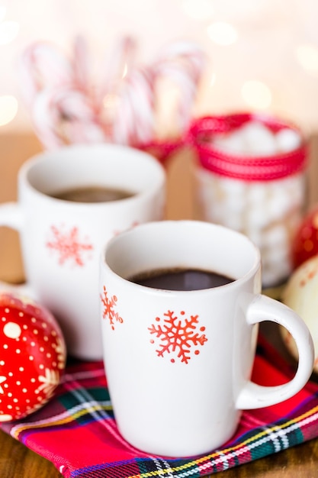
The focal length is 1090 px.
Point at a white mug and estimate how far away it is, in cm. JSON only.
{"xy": [187, 337], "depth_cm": 56.2}
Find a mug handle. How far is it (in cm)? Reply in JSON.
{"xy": [304, 354], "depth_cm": 56.7}
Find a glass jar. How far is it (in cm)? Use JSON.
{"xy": [252, 182], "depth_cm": 73.3}
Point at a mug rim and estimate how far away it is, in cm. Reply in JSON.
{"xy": [180, 292], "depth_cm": 55.7}
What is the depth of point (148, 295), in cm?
55.9
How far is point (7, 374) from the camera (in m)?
0.596
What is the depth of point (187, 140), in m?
0.764
